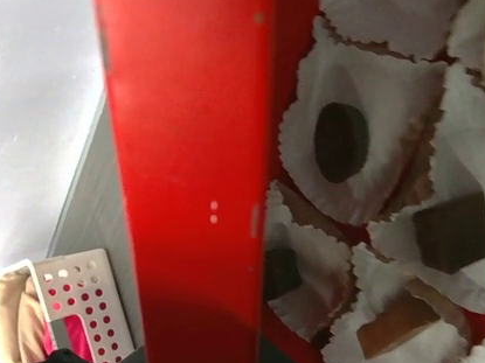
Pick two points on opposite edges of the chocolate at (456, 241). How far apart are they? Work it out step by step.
True span ≈ 2.6 cm
Edges: (445, 202), (463, 266)
Span in the image = √((463 − 445)² + (266 − 202)²) = 66 px
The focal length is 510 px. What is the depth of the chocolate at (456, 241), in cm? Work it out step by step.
Distance = focal length × true span / span in the image = 510 × 2.6 / 66 = 20.1 cm
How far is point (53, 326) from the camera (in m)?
0.495
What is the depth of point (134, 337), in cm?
54.4
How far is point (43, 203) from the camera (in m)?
0.641
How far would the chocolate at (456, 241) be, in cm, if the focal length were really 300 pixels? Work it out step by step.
Distance = focal length × true span / span in the image = 300 × 2.6 / 66 = 11.8 cm
